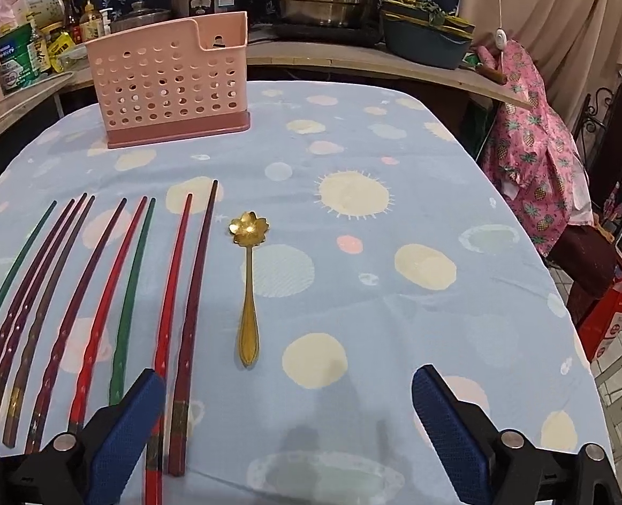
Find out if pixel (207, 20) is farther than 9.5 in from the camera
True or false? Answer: True
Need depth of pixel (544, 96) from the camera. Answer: About 29.4 in
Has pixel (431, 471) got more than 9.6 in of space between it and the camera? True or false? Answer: False
